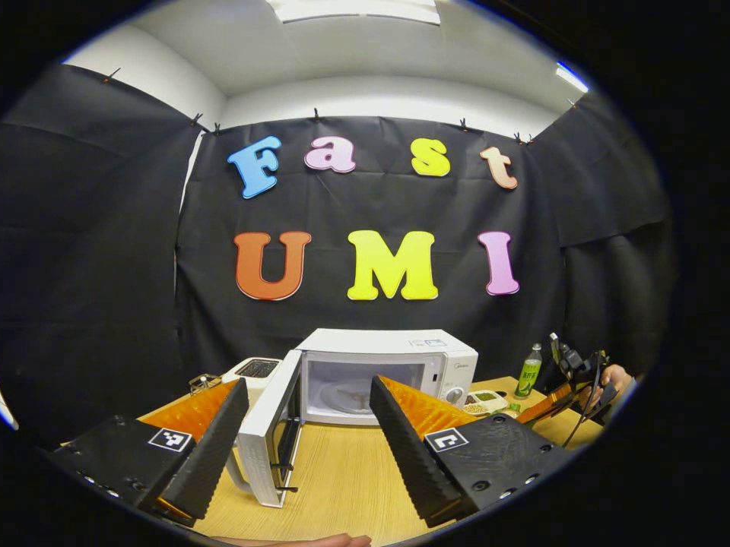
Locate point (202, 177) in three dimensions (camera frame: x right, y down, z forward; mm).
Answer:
(-743, -536, 882)

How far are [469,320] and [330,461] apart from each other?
775 mm

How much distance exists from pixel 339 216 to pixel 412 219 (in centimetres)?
29.9

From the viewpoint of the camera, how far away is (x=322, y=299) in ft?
2.941

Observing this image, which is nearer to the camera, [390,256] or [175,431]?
[175,431]

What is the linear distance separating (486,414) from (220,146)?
164.5 centimetres

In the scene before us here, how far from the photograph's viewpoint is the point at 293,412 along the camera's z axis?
0.434 metres

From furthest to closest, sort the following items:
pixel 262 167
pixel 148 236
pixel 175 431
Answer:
pixel 262 167 > pixel 148 236 > pixel 175 431

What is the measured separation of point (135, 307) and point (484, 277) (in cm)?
139.2

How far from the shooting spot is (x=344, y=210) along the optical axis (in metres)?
0.951

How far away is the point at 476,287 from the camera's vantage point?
93.4 centimetres

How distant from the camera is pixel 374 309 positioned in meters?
0.909

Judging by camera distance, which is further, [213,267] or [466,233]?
[466,233]

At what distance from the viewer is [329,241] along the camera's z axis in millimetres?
932

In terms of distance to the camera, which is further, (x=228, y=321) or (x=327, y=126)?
(x=327, y=126)

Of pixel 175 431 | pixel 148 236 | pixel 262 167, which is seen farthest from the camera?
pixel 262 167

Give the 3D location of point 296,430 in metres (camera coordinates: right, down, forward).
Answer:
(-0.126, 0.384, 0.405)

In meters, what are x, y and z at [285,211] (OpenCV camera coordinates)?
(-0.316, -0.291, 0.926)

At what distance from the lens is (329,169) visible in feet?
3.165

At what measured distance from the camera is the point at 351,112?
1033 mm

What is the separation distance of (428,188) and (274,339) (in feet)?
3.136

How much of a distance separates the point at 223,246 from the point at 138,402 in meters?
0.856

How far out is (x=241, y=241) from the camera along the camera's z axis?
880 millimetres
